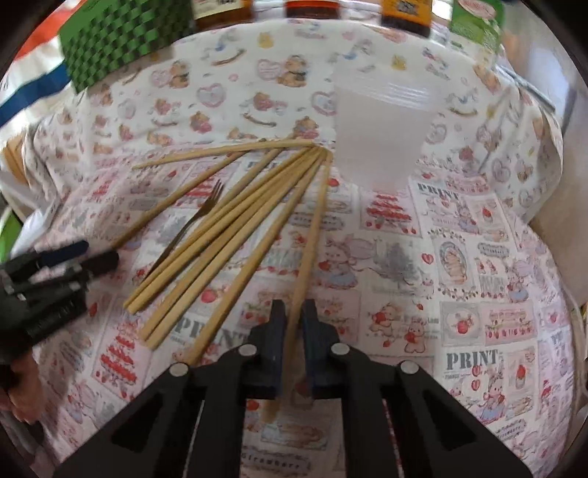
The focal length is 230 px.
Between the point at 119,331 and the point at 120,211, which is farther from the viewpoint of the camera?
the point at 120,211

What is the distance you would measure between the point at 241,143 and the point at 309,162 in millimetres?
92

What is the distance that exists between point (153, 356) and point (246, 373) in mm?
91

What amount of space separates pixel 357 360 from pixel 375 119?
0.486ft

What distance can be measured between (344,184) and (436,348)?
15.5cm

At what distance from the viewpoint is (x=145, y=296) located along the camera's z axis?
0.129 meters

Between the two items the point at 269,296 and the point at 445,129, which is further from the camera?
the point at 445,129

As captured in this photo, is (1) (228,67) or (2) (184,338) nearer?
(2) (184,338)

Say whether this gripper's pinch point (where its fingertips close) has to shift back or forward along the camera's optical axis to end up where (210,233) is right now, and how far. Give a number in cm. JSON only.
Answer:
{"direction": "forward", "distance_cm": 3.2}

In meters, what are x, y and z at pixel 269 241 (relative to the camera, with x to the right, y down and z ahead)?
(-0.016, -0.005, 0.159)

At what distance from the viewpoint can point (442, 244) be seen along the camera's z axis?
155mm

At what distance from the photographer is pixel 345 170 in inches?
7.69

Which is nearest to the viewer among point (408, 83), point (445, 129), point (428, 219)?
point (408, 83)

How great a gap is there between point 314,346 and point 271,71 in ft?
0.785

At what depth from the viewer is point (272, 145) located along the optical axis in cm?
22.9

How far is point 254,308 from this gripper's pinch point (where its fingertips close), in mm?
25

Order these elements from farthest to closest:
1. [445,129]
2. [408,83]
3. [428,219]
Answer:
[445,129] > [428,219] > [408,83]

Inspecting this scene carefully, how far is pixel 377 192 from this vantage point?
18.9cm

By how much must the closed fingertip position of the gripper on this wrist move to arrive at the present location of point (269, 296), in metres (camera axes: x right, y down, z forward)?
(-0.016, -0.007, 0.008)

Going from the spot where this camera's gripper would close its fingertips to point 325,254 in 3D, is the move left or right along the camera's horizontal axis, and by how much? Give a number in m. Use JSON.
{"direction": "right", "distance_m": 0.021}

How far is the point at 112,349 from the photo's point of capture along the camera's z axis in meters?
0.111

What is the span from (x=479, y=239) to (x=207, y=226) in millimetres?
242

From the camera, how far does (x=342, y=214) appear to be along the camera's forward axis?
175 mm

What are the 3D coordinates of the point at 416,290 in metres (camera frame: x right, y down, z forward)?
(0.085, 0.029, 0.135)

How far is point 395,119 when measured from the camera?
0.124m

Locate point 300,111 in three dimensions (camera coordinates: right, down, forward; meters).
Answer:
(0.009, -0.150, 0.215)

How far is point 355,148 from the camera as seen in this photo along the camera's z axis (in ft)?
0.552
